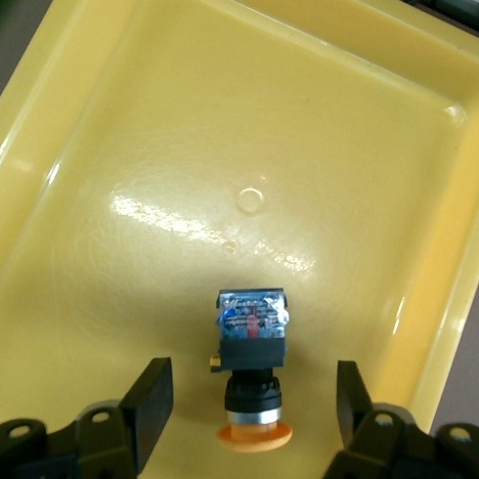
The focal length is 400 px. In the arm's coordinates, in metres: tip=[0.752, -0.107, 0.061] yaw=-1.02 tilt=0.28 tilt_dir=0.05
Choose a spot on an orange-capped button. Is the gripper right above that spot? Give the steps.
Orange-capped button: at (250, 368)
Going straight down, the gripper lands at: (251, 363)
Error right in the image ≈ 0.000 m
Error up in the image ≈ -0.002 m
Image right, in the arm's axes = (cos(yaw), sin(yaw)) = (cos(-1.02), sin(-1.02)) = (0.523, -0.852)
Image up, in the arm's axes = (-sin(yaw), cos(yaw)) = (0.852, 0.523)
Move = error right × image right + error up × image up = 0.000 × (0.523, -0.852) + (-0.002) × (0.852, 0.523) = (-0.002, -0.001) m
New position = tip + move = (0.752, -0.107) + (-0.002, -0.001) = (0.750, -0.108) m
Length of the move = √((-0.002)² + (-0.001)²) = 0.002 m
Lined up (within 0.02 m)? 0.002 < 0.02, so yes
